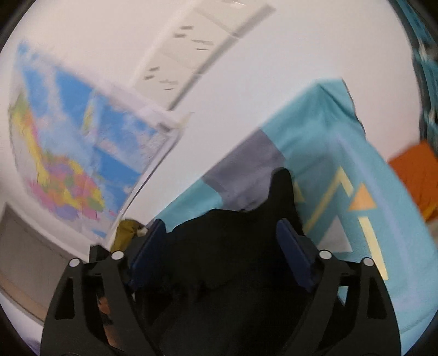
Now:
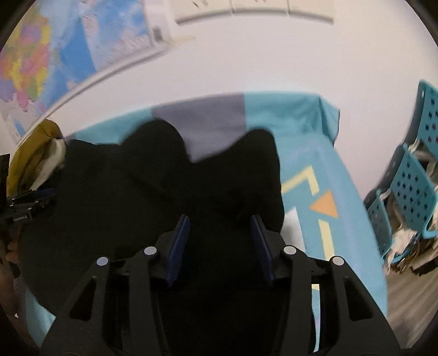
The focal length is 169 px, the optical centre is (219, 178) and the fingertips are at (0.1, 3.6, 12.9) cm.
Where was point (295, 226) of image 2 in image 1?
[340, 233]
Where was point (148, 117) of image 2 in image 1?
[203, 185]
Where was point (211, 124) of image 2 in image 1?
[253, 165]
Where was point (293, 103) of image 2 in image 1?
[303, 105]
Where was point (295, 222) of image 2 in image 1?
[340, 229]
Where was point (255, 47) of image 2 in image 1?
[240, 85]
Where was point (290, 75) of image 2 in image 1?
[284, 85]
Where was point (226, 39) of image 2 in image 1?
[214, 97]
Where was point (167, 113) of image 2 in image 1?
[216, 175]
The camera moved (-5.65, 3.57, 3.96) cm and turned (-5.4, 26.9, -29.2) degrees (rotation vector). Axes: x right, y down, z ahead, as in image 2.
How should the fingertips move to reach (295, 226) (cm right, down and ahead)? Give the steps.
Same point in image 1: (340, 233)
Lens distortion: too large to triangulate
Depth by eye ≈ 14.2 cm
Right of the camera ≈ 7.0 cm
Down from the camera ≈ 4.5 cm
Offset = (right, down, depth) - fingertips = (7.0, 4.5, 14.2) - (0.1, 3.6, 12.9) = (6.9, 0.9, 1.3) cm
Would closing now pinch that exact spot? no
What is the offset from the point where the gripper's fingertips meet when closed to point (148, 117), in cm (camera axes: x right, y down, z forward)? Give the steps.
Same point in image 1: (203, 185)
Lens distortion: too large to triangulate
Depth by eye ≈ 28.2 cm
Right of the camera ≈ -13.3 cm
Down from the camera ≈ -11.4 cm
Offset = (right, down, depth) - fingertips = (-13.3, -11.4, 28.2) - (0.1, 3.6, 12.9) = (-13.4, -15.0, 15.3) cm
Would closing now pinch that exact spot? no
